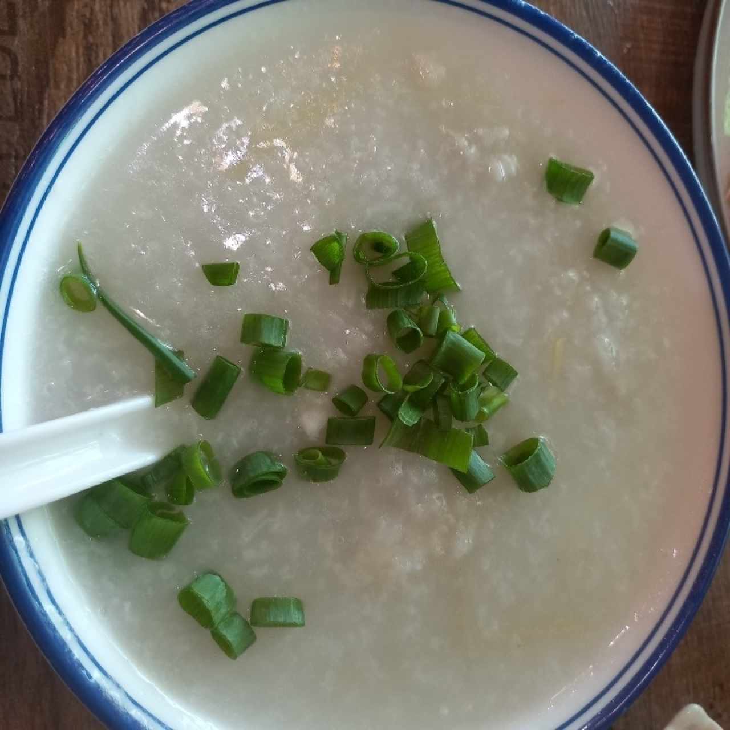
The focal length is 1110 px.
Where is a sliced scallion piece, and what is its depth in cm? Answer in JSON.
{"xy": [140, 331], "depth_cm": 24.5}
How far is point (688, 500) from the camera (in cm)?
26.8
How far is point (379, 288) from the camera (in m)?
0.253
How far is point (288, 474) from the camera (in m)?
0.256
